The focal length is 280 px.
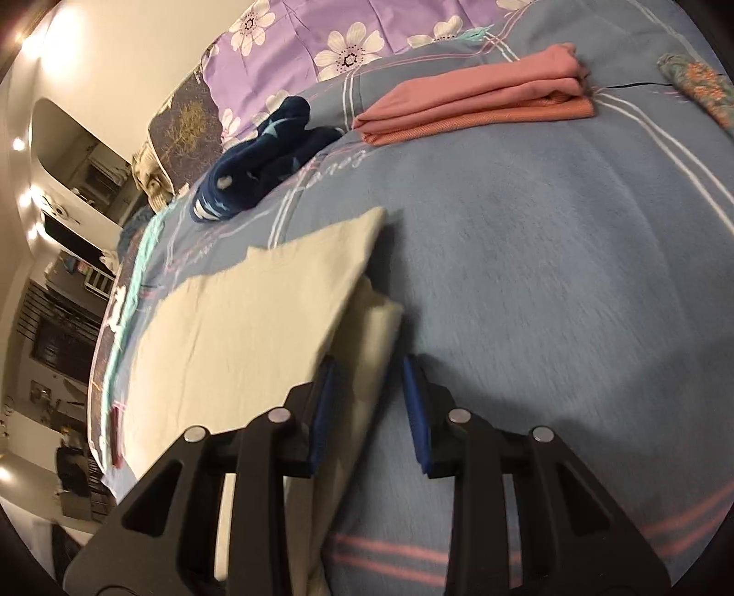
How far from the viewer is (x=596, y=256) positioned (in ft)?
0.277

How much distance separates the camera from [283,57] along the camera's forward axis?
667mm

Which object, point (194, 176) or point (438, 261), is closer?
point (438, 261)

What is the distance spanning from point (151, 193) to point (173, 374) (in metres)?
1.428

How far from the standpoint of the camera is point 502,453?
0.063 meters

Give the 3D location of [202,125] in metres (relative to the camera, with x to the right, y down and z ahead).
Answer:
(-0.715, -0.716, 0.910)

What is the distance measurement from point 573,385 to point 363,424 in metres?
0.084

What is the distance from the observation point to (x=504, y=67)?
0.148m

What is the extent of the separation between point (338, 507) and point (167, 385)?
24.3cm

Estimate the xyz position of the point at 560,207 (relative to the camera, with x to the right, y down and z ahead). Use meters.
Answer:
(0.088, -0.038, 0.103)

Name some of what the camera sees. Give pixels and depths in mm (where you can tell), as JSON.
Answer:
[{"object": "purple flowered pillow", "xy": [330, 32]}, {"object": "folded pink garment", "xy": [477, 109], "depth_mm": 160}]

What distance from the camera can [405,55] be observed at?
0.420m

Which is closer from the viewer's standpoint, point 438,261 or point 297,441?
point 297,441

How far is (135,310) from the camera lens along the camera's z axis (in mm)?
632

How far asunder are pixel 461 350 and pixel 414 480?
5.8 centimetres

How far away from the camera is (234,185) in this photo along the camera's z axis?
310 mm

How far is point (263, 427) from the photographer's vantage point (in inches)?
2.80

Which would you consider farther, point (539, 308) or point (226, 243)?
point (226, 243)
